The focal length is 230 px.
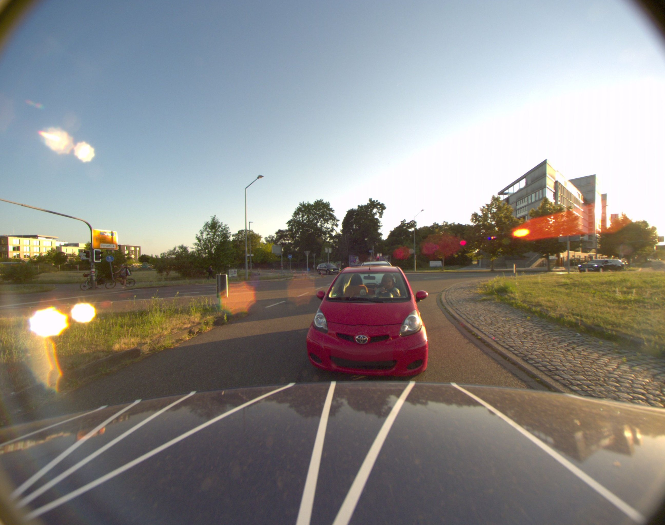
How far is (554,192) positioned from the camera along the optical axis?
68.0 metres

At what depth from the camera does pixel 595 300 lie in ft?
24.0

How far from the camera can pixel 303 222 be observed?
6631 cm

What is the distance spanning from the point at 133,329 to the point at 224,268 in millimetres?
27157

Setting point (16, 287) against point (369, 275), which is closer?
point (369, 275)

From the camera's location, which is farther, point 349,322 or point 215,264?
point 215,264

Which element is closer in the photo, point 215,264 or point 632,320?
point 632,320

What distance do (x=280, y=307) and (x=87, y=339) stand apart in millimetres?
5234

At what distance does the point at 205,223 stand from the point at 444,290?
28.5 m

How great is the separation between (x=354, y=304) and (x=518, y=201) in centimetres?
9909

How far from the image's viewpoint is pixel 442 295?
10685 mm

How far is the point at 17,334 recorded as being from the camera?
17.1ft

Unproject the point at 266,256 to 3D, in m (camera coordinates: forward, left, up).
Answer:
(75.27, 21.61, 2.87)

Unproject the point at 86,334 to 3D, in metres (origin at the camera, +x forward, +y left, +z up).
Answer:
(4.99, 5.29, -1.49)

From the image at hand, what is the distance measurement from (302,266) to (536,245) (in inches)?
1929

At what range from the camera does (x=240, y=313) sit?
25.9ft

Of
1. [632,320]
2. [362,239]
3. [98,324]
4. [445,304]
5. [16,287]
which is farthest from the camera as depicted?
[362,239]

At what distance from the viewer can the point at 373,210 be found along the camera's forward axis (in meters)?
50.8

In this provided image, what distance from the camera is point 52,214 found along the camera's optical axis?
15.4m

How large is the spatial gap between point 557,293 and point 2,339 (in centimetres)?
1594

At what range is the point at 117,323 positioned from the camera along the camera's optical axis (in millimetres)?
6134

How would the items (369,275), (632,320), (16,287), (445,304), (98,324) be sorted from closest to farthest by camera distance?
(369,275)
(632,320)
(98,324)
(445,304)
(16,287)

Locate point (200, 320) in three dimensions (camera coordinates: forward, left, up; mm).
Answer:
(6319, 3608, -1504)
